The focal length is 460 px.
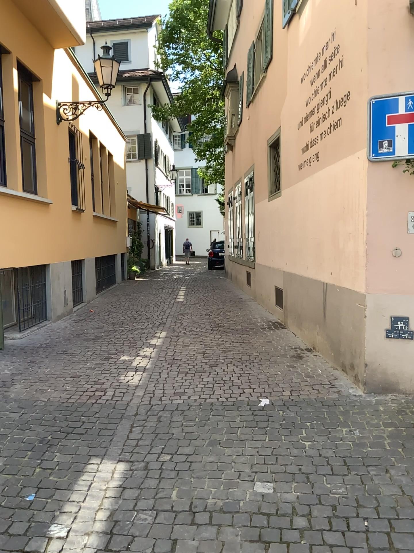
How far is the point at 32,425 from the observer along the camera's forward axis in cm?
362

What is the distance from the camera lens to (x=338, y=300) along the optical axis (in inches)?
186

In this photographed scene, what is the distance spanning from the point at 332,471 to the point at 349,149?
2.89 metres

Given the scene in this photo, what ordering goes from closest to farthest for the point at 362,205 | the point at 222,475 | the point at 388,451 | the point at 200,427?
the point at 222,475 → the point at 388,451 → the point at 200,427 → the point at 362,205

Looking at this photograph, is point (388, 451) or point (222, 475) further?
point (388, 451)

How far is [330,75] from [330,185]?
1.15 m

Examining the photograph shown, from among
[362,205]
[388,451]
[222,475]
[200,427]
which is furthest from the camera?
[362,205]

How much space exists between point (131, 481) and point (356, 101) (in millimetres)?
3626

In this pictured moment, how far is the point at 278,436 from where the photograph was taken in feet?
11.1

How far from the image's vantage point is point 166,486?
2.77 m

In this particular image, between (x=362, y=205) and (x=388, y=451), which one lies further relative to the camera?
(x=362, y=205)

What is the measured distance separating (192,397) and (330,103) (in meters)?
3.30

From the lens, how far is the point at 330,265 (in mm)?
4926

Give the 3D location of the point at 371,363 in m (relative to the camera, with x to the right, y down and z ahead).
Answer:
(1.51, 0.82, 4.26)

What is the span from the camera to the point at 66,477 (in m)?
2.89

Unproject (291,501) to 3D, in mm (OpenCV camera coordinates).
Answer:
(463, 1257, 2557)

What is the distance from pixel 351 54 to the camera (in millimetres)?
4223

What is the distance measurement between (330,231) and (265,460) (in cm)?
267

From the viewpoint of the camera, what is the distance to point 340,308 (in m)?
4.67

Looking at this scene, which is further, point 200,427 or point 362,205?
point 362,205

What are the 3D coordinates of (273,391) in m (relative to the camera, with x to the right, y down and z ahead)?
(0.63, 1.10, 4.37)

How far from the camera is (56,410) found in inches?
155

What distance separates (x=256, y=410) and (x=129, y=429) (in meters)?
1.07
